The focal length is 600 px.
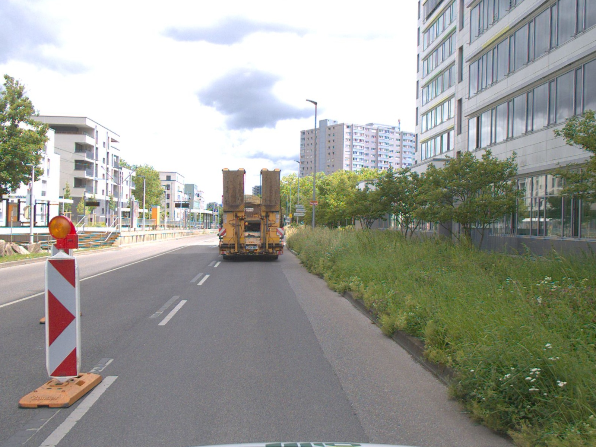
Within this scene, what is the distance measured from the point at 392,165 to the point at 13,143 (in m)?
36.5

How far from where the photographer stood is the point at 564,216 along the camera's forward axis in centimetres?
2624

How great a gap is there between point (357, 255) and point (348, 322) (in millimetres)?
5145

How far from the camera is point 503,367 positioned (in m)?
4.78

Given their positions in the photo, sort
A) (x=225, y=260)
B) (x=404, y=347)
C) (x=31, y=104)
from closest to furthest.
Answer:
(x=404, y=347), (x=225, y=260), (x=31, y=104)

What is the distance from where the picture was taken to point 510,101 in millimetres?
31867

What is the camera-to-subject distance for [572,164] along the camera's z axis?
38.0ft

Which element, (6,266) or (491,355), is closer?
(491,355)

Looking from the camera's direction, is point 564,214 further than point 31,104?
No

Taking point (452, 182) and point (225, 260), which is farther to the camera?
point (225, 260)

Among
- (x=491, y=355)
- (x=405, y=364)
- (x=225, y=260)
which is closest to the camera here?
(x=491, y=355)

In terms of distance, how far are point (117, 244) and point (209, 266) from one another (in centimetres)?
1686

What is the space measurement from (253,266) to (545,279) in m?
13.5

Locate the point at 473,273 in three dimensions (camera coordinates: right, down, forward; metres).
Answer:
(2.89, 0.78, 10.00)

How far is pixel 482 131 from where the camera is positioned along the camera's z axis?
119 feet

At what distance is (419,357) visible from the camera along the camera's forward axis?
22.8 feet

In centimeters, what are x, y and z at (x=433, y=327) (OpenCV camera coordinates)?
(149, 108, 664)

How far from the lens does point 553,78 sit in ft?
90.2

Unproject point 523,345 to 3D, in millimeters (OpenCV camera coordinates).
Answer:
(1545, 794, 4173)

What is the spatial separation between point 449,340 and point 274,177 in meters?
17.2

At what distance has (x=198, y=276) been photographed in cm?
1762

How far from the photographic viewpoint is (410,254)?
635 inches

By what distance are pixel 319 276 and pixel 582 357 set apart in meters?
12.9
